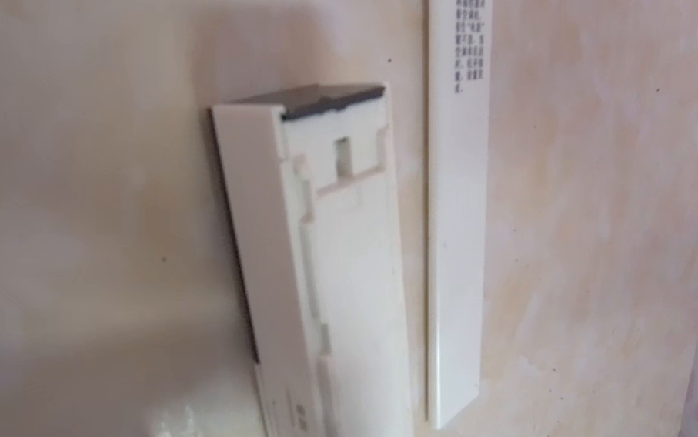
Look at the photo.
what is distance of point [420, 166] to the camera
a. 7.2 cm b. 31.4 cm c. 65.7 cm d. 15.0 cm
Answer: d
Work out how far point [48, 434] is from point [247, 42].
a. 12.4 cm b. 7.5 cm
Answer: b
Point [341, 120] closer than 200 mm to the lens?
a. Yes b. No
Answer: a
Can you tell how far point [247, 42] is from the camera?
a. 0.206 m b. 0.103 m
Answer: b
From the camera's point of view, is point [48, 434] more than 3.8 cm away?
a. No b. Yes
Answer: b
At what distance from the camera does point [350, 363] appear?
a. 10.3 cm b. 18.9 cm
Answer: a
